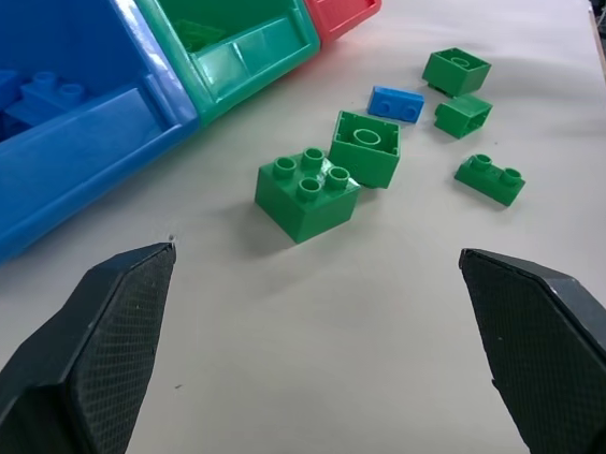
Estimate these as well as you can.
depth from camera for the spot at pixel (62,217) 13 centimeters
Can you tell how far the spot at pixel (391,68) is from the camera? 33 centimeters
Let me know the depth of the spot at pixel (430,115). 28 centimeters
Pick the farther one: the spot at pixel (271,11) or the spot at pixel (103,22). The spot at pixel (271,11)
Find the distance between the spot at pixel (124,303) and the camera. 7 centimeters
